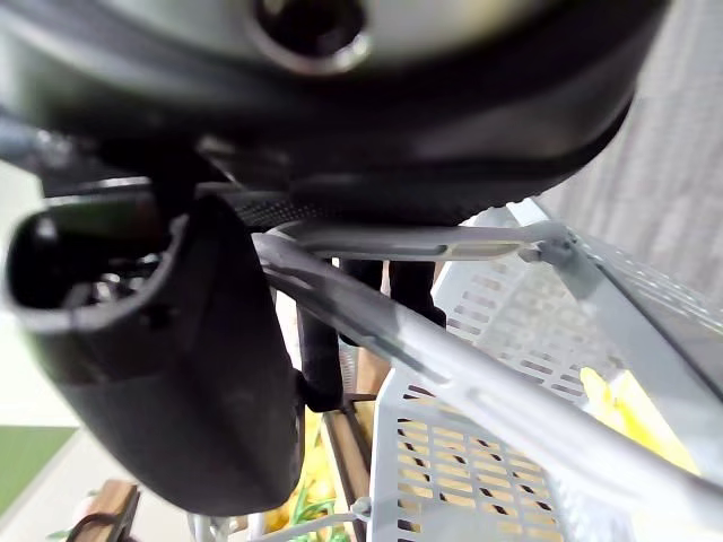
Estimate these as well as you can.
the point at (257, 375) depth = 6.4 cm
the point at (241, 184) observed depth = 5.7 cm
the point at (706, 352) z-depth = 11.1 cm
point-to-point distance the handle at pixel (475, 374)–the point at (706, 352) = 9.4 cm
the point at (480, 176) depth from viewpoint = 6.2 cm
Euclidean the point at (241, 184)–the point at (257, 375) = 3.4 cm
